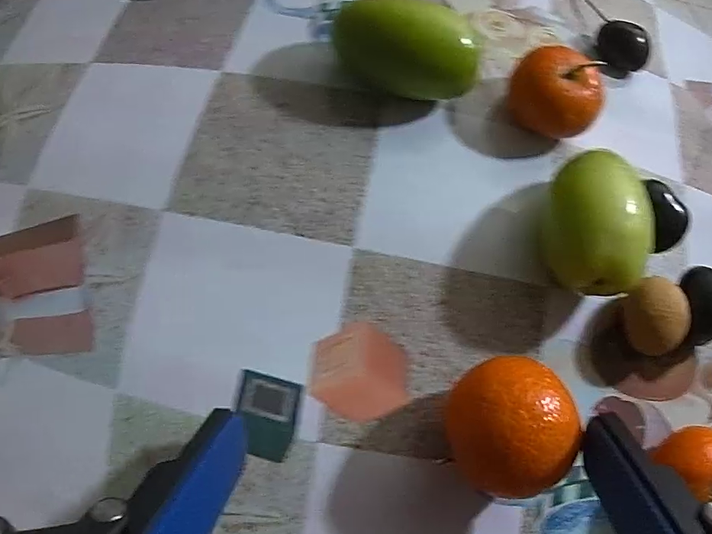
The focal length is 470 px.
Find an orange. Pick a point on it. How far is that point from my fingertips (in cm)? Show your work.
Where the fingertips would meet: pixel (408, 405), depth ≈ 13.1 cm
Orange: pixel (513, 426), depth ≈ 10.7 cm
Forward = object depth - fingertip depth = 10.7 - 13.1 = -2.4 cm
Right of the fingertips ≈ 2.5 cm
Down from the fingertips ≈ 0.0 cm
Total distance = √(forward² + right² + down²) = √((-2.4)² + 2.5² + 0.0²) = 3.5 cm
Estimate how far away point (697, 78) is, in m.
0.203
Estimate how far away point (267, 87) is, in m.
0.160
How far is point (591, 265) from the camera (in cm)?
12.8
